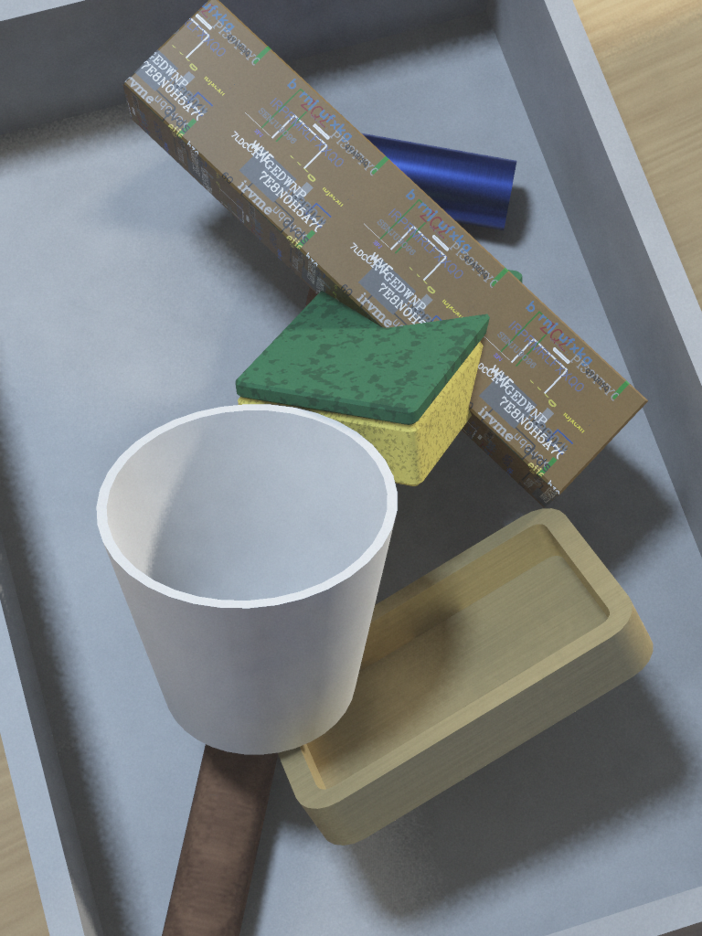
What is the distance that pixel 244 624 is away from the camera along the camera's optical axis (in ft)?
1.723

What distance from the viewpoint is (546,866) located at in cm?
63.0

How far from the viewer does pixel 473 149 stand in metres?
0.730

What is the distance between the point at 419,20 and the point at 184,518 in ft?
0.854

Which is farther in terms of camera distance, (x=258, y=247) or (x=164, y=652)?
(x=258, y=247)

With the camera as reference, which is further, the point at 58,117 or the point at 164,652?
the point at 58,117

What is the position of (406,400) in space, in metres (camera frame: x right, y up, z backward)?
(0.017, 0.021, -0.575)

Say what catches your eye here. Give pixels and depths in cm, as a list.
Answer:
- tray [469, 673]: 60.0 cm
- box [375, 241]: 62.0 cm

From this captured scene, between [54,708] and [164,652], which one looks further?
[54,708]

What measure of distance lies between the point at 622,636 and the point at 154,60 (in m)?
0.249

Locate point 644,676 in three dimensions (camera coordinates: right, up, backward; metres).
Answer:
(0.104, -0.074, -0.654)

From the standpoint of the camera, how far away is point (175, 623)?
0.533m

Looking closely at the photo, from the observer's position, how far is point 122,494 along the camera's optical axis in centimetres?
56.5

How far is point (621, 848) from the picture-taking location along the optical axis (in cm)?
63.3

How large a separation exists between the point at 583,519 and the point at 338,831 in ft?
0.550

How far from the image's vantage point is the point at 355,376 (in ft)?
1.937

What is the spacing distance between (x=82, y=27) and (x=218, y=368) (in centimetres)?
13.5

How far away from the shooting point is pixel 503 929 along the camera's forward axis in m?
0.622
